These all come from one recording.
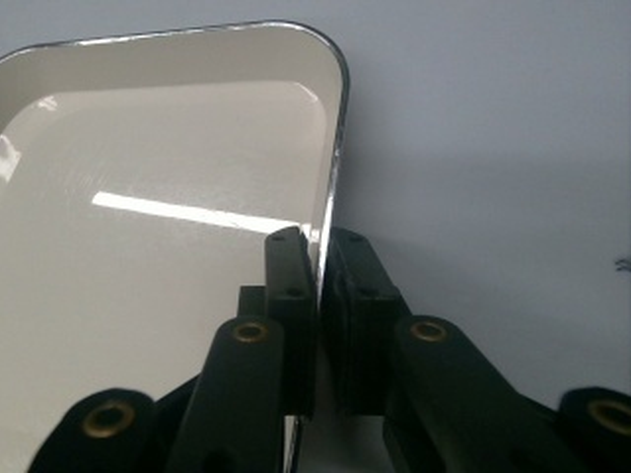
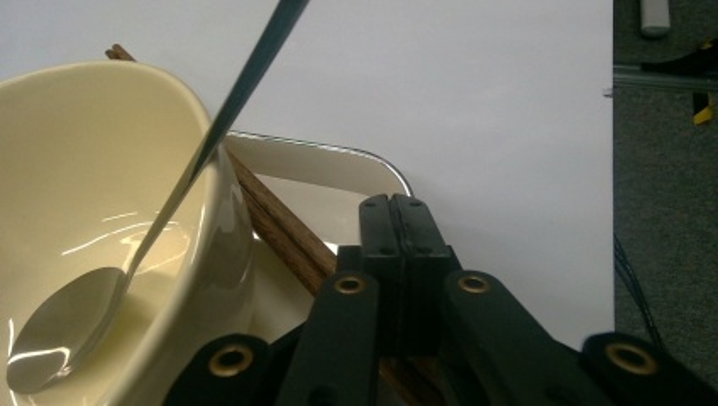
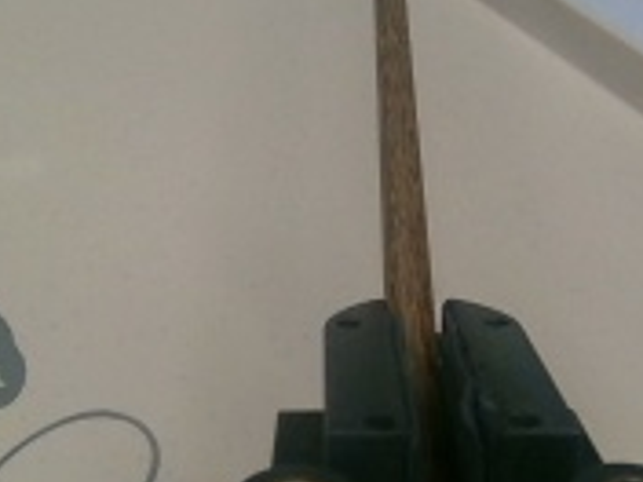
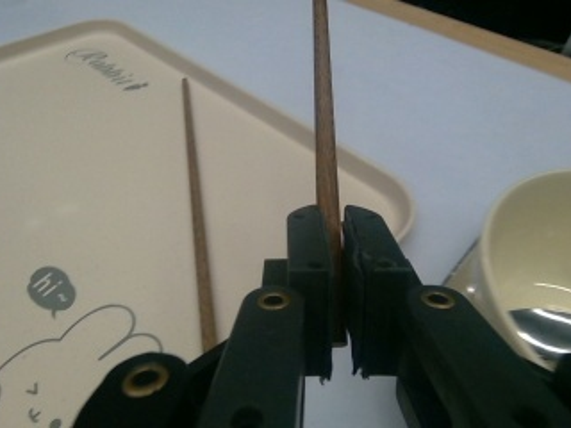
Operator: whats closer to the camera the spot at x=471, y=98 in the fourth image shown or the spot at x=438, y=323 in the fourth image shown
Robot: spot at x=438, y=323 in the fourth image shown
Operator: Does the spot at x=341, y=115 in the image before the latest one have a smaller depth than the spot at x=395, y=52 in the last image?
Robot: Yes
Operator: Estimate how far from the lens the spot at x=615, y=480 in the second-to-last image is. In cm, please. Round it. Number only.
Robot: 7
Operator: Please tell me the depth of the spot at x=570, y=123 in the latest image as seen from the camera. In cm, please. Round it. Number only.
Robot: 30
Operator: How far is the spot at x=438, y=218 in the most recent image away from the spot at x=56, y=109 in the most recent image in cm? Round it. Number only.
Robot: 29
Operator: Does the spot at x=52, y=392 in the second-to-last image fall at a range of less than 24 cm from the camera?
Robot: Yes
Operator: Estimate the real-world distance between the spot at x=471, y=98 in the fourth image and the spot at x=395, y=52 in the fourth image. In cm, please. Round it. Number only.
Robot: 9
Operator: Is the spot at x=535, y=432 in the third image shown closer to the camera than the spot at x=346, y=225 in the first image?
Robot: Yes
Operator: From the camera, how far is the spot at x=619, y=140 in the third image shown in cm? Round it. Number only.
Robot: 21
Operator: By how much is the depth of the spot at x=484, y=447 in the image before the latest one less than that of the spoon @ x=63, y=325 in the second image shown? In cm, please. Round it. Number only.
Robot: 4
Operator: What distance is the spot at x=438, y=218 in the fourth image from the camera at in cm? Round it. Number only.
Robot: 23
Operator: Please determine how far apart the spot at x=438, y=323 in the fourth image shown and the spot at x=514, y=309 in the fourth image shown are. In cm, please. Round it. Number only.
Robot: 15
